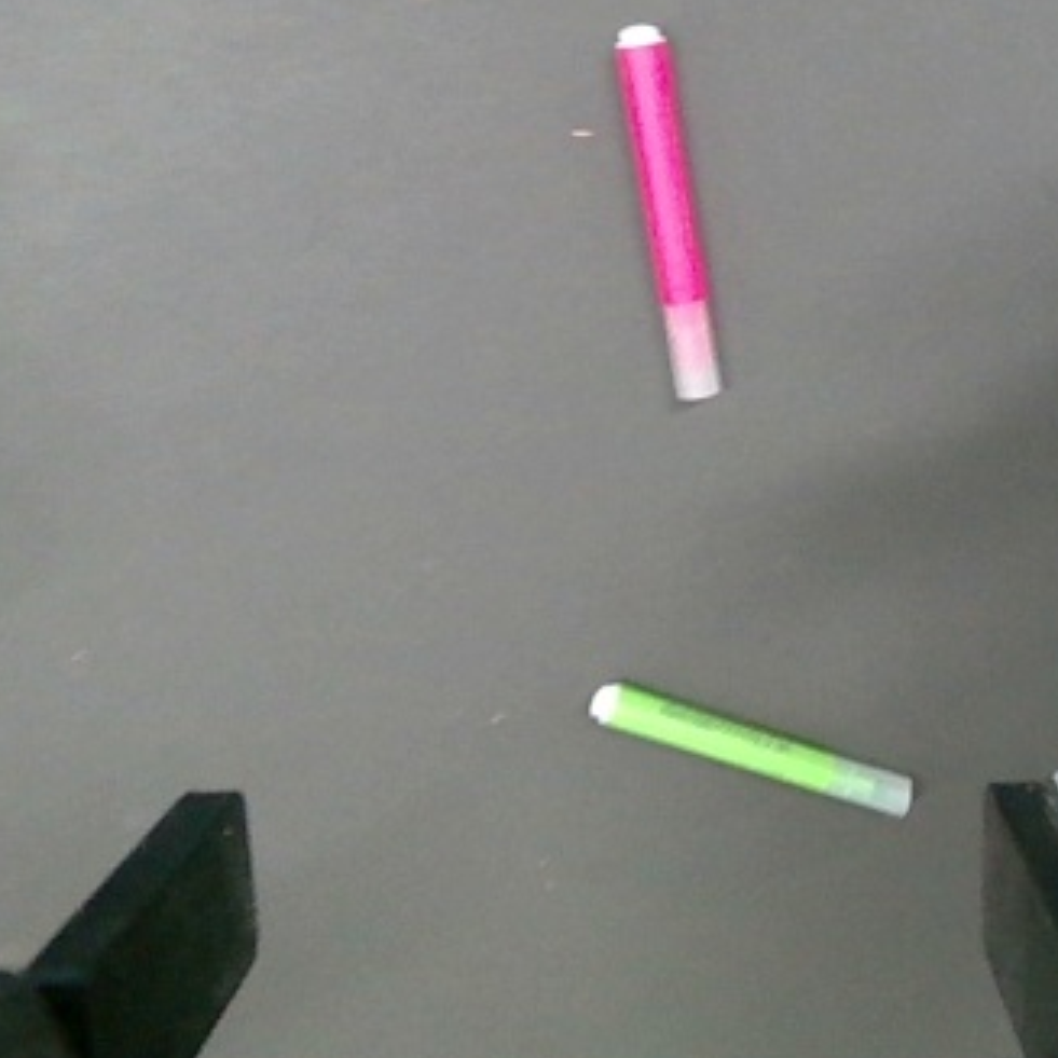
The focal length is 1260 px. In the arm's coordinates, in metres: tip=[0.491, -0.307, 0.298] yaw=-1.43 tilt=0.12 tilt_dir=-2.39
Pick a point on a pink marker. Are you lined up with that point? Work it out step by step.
Pink marker: pixel (645, 56)
Where the gripper would land: (618, 412)
Offset right in the image ~ 0.013 m
Offset up in the image ~ 0.128 m
Image right, in the arm's axes = (cos(yaw), sin(yaw)) = (cos(-1.43), sin(-1.43)) = (0.140, -0.990)
Image up, in the arm's axes = (-sin(yaw), cos(yaw)) = (0.990, 0.140)
Move = offset right * image right + offset up * image up = 0.013 * (0.140, -0.990) + 0.128 * (0.990, 0.140) = (0.129, 0.005) m
New position = tip + move = (0.491, -0.307) + (0.129, 0.005) = (0.620, -0.302) m
Distance to move = sqrt(0.129**2 + 0.005**2) = 0.129 m
Lined up (within 0.02 m)? 0.129 >= 0.02, so no
